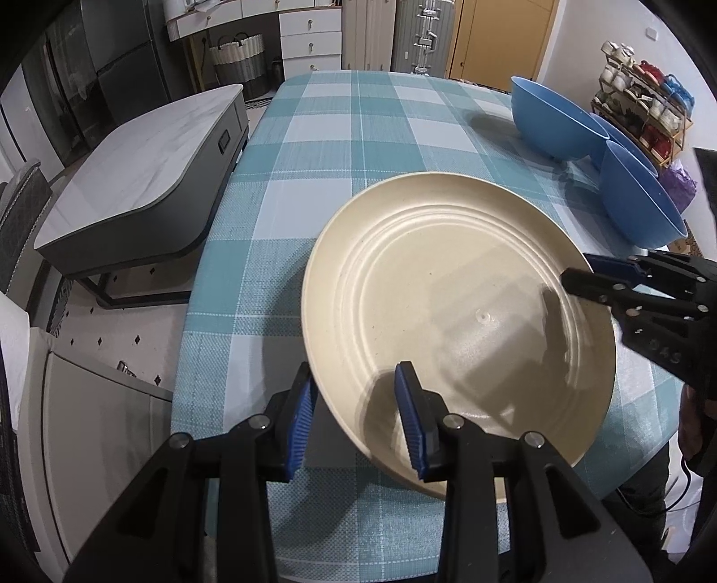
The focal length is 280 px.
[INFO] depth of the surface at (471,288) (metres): 0.159
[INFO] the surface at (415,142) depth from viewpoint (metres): 0.267
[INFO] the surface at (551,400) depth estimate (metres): 0.127
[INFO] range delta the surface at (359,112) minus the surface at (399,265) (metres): 0.140
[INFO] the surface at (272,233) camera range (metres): 0.196
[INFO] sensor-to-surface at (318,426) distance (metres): 0.135
